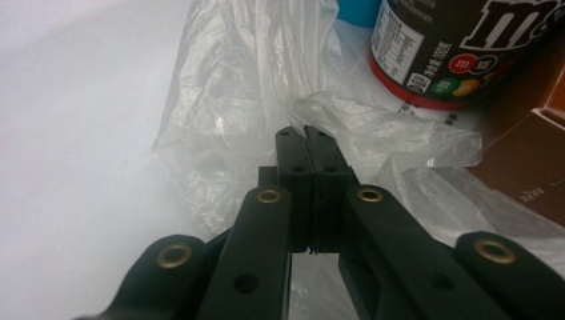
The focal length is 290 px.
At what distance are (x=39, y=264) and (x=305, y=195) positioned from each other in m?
0.11

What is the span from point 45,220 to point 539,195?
18.9cm

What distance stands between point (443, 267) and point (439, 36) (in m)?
0.09

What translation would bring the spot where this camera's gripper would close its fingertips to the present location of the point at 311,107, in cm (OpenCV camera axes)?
(0.7, -1.7, 1.2)

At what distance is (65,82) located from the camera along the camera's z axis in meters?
0.16

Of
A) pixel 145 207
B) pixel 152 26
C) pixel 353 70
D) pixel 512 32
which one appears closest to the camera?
pixel 512 32

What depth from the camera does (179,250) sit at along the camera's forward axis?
6.0cm

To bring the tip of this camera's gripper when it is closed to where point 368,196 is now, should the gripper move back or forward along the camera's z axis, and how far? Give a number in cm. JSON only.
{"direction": "back", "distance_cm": 3.3}

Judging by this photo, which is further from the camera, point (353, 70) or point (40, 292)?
point (353, 70)

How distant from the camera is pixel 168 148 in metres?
0.12

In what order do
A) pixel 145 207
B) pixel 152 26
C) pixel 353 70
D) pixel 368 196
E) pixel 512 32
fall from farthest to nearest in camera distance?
pixel 152 26
pixel 353 70
pixel 145 207
pixel 512 32
pixel 368 196

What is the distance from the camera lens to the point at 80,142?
0.14 m

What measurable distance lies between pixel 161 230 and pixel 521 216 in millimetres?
133

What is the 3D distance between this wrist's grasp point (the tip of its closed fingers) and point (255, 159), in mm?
19

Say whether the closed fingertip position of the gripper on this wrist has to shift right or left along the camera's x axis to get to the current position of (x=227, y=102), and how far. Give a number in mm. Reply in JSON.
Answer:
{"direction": "left", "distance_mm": 29}

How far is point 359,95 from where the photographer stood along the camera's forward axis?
137mm

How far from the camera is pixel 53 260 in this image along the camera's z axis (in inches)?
4.38

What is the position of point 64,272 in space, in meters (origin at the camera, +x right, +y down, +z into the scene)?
(-0.083, 0.043, 0.109)

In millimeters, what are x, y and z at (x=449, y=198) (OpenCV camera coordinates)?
(62, 14, 106)

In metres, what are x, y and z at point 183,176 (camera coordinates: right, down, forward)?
(-0.040, 0.007, 0.116)

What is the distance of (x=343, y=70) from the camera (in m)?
0.14

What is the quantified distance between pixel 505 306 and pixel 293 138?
7.0 centimetres

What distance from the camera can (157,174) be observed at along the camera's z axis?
126 millimetres

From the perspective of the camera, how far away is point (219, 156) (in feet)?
0.39

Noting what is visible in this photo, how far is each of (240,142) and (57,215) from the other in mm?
83

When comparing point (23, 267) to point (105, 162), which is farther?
point (105, 162)

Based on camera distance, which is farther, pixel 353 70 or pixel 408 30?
pixel 353 70
